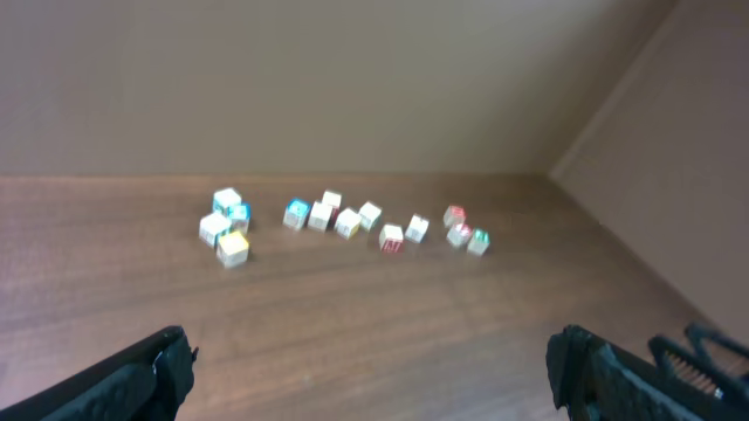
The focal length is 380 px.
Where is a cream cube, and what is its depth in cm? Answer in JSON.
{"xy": [214, 222], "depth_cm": 52.0}
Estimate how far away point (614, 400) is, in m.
0.073
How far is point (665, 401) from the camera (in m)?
0.061
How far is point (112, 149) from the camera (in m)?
0.542
